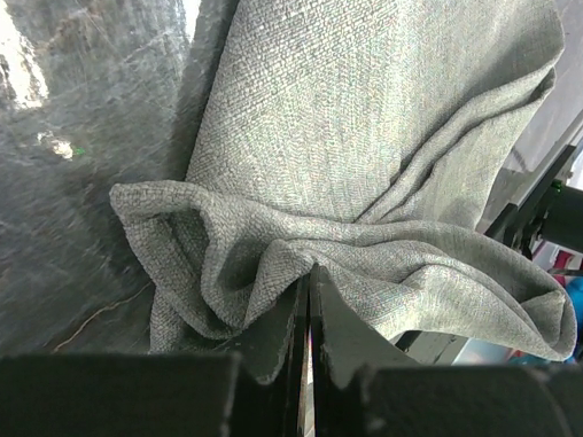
| farther of the napkin seen at [375, 116] and pixel [477, 256] | Pixel [477, 256] |
| farther of pixel [194, 383] and pixel [494, 177] | Pixel [494, 177] |
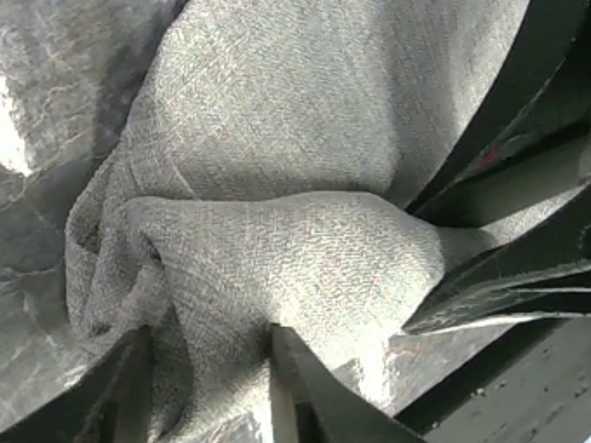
| farther of the napkin seen at [312, 68] and pixel [579, 337] | Pixel [579, 337] |
| farther of pixel [546, 209] and pixel [129, 54] | Pixel [546, 209] |
